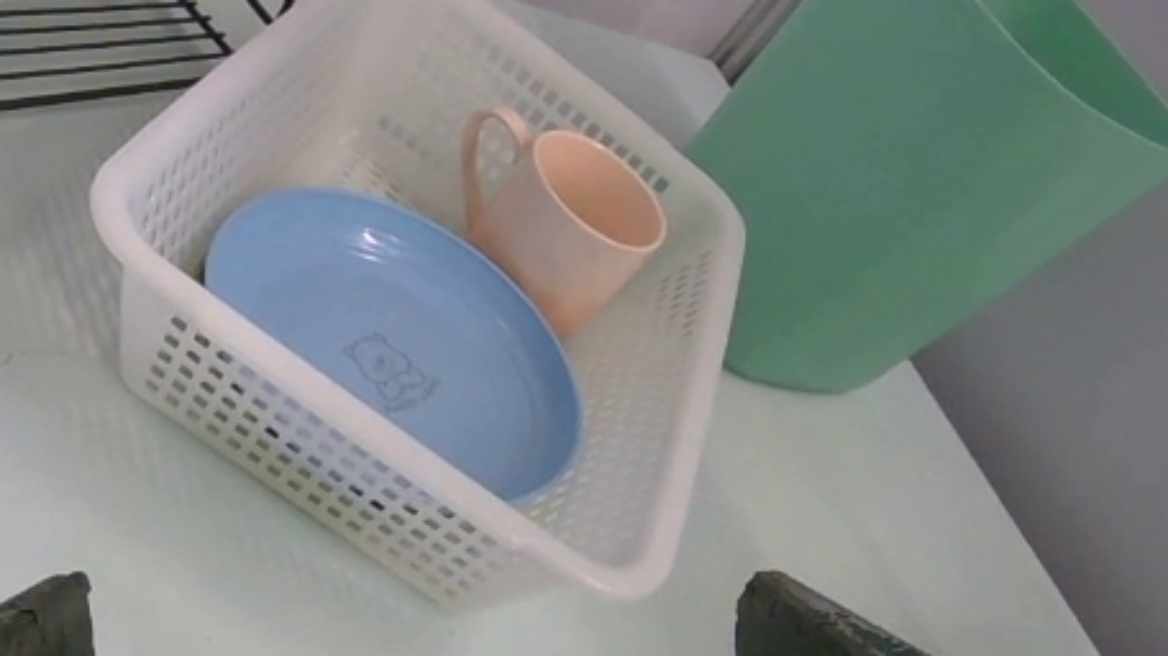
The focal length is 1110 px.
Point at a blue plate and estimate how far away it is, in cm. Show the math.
Location: (395, 334)
Edge pixels: (249, 203), (578, 442)
Apparent size = √((578 − 249)² + (442 − 203)²) = 407 px
Physical size ≈ 19.7 cm
Distance = focal length × physical size / apparent size = 1110 × 19.7 / 407 = 53.7 cm
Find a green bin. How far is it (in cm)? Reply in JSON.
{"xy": [920, 155], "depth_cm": 62.2}
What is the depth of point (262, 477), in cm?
48.5
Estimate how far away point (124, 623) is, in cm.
42.0
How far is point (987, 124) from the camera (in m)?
0.594
